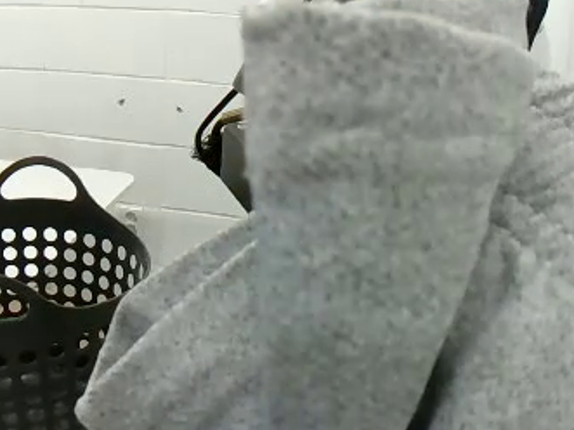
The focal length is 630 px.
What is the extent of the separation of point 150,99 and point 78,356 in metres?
1.308

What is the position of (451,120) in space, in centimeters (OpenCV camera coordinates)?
(1.7, -1.0, 6.3)

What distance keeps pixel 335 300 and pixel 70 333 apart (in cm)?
42.2

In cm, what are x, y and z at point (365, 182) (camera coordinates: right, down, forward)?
(0.8, -0.3, 6.4)

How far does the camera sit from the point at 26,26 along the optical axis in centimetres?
164.8

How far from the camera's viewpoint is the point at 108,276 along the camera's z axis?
0.609m

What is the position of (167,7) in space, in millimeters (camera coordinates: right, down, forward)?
(-317, -560, 1608)

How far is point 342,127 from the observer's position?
2.46 inches

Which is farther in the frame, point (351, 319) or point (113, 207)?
point (113, 207)

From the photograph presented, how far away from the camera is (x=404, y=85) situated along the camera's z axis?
0.201ft

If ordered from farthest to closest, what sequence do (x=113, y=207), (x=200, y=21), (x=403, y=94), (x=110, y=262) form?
(x=200, y=21), (x=113, y=207), (x=110, y=262), (x=403, y=94)

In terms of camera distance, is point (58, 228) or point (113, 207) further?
point (113, 207)

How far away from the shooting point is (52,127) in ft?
5.670

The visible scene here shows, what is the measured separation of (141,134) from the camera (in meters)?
1.713

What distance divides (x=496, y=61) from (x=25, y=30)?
1845 millimetres

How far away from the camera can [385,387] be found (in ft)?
0.223

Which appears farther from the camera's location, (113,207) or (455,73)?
(113,207)

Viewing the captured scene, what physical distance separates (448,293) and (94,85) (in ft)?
5.738

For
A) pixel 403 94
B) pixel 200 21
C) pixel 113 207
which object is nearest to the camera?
pixel 403 94

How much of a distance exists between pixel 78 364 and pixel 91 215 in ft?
0.606

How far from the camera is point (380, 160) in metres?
0.063

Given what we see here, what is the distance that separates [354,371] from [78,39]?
5.785 ft

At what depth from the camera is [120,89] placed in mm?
1679
